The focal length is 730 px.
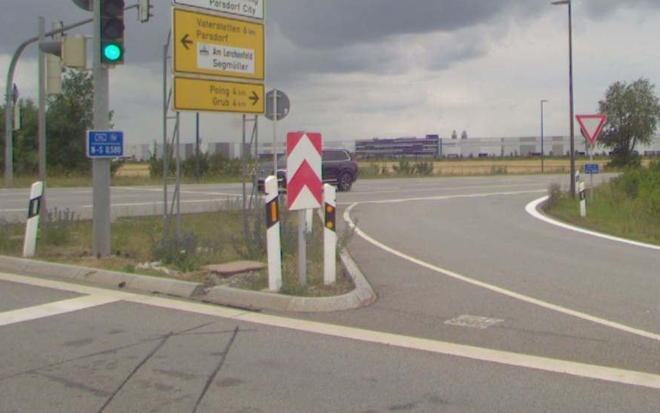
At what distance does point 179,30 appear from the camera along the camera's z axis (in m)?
12.5

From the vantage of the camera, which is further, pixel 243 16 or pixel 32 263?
pixel 243 16

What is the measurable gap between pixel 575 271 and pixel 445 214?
10841 millimetres

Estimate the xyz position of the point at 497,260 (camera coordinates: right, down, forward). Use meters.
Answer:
(2.41, 0.75, 10.42)

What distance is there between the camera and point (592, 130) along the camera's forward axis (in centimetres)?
2522

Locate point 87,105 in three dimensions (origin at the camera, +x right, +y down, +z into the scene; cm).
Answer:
(-1313, -538, 4145)

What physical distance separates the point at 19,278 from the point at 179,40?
200 inches

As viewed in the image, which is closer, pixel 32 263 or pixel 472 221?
pixel 32 263

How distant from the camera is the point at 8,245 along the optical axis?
36.2 feet

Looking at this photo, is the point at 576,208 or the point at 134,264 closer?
the point at 134,264

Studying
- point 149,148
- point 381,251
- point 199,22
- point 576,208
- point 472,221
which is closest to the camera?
point 381,251

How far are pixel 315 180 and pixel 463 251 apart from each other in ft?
15.4

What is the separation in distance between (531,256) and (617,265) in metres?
1.39

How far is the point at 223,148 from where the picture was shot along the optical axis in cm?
4756

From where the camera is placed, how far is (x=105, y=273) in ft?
28.3

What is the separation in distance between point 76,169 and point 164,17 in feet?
102

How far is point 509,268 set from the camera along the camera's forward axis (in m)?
9.53

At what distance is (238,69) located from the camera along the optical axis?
1348 centimetres

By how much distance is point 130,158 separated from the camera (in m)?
10.4

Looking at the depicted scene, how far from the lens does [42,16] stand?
14.2 m

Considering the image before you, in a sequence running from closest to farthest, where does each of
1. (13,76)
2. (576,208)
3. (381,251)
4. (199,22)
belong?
(381,251)
(199,22)
(576,208)
(13,76)

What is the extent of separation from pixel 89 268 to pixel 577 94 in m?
20.1

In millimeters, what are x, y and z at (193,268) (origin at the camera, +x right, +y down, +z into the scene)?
(-1498, 649, 8545)
